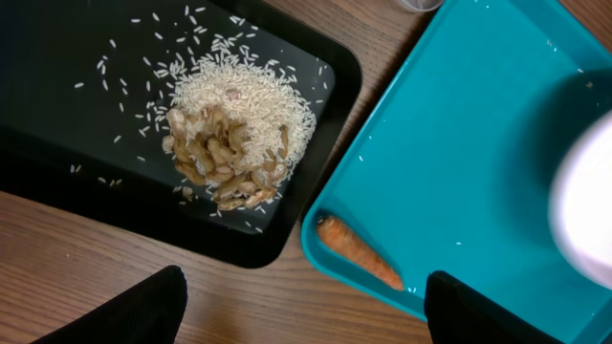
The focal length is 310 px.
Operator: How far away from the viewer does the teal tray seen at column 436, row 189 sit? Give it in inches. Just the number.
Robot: 11.8
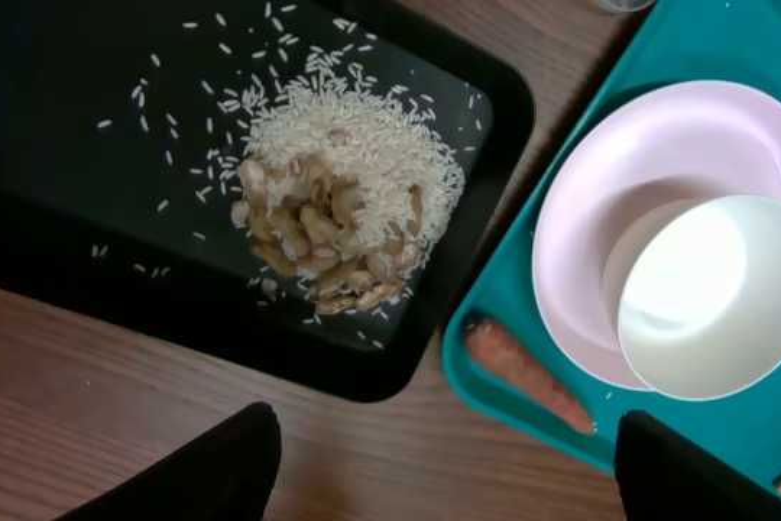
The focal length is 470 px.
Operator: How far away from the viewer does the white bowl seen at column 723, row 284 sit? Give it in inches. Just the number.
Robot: 11.6
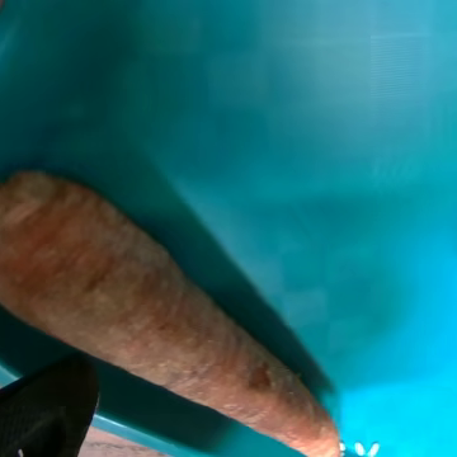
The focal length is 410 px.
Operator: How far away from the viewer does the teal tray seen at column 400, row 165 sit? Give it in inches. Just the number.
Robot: 4.2
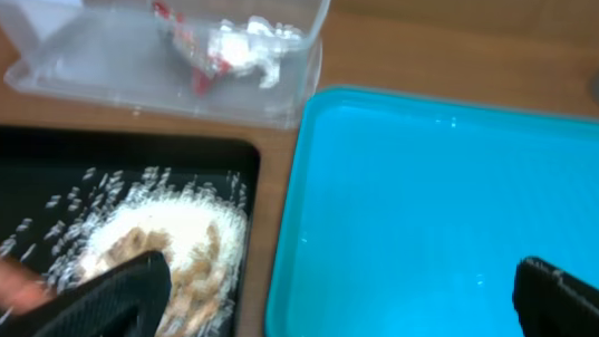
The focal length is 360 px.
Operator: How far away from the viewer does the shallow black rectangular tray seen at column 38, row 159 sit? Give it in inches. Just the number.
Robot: 12.0
